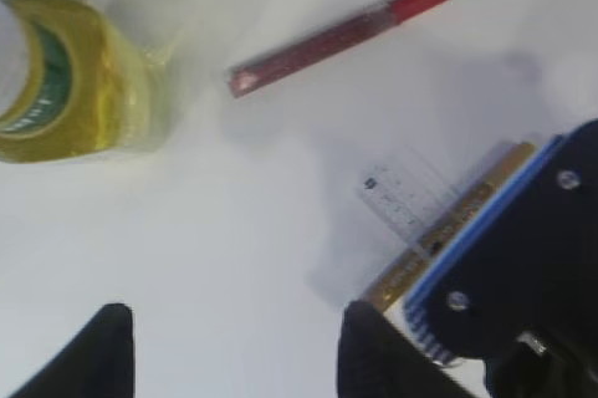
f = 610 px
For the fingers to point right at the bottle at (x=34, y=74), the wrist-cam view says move up.
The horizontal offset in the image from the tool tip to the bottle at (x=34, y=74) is 5.7cm left.
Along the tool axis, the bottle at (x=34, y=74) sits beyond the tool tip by 7.3cm.
